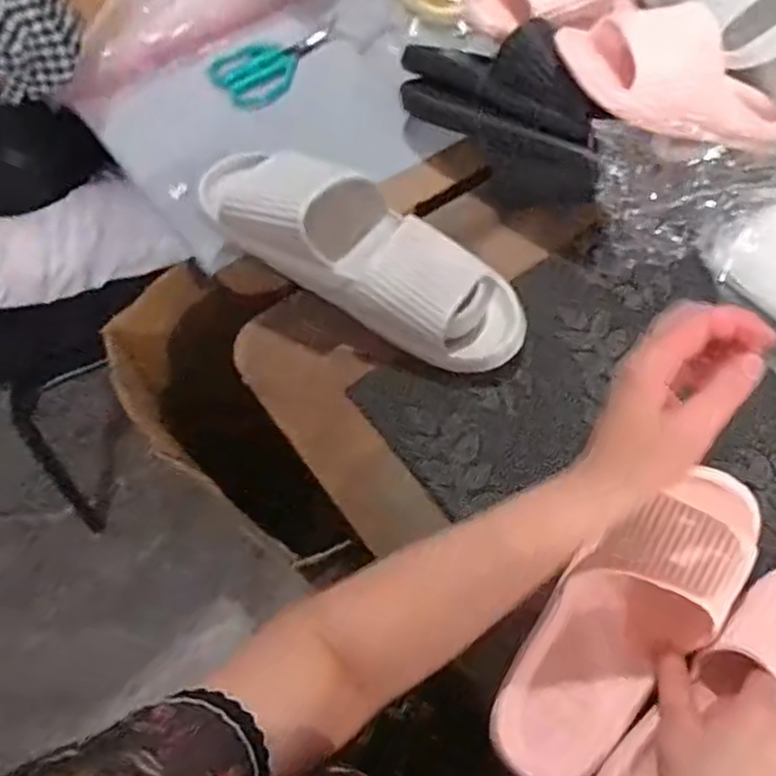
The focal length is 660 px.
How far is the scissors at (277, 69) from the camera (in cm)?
72.0
